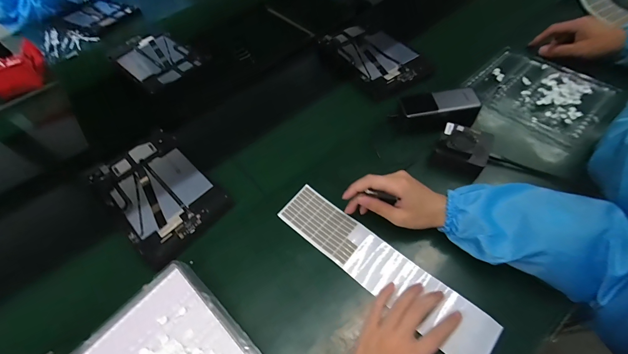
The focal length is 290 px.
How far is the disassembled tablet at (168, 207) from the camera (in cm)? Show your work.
Edges: (104, 163), (175, 258)
True size ≈ 20.0 cm
Apparent size = sqrt((175 - 104)^2 + (258 - 163)^2) = 119 px
Depth = focal length * true size / apparent size = 290 * 20.0 / 119 = 48.7 cm
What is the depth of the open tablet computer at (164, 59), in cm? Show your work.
Edges: (109, 56), (207, 59)
True size ≈ 22.6 cm
Apparent size = sqrt((207 - 109)^2 + (59 - 56)^2) = 98 px
Depth = focal length * true size / apparent size = 290 * 22.6 / 98 = 66.9 cm
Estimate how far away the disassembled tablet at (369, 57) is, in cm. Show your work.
Edges: (319, 40), (432, 72)
True size ≈ 25.5 cm
Apparent size = sqrt((432 - 319)^2 + (72 - 40)^2) = 117 px
Depth = focal length * true size / apparent size = 290 * 25.5 / 117 = 63.2 cm
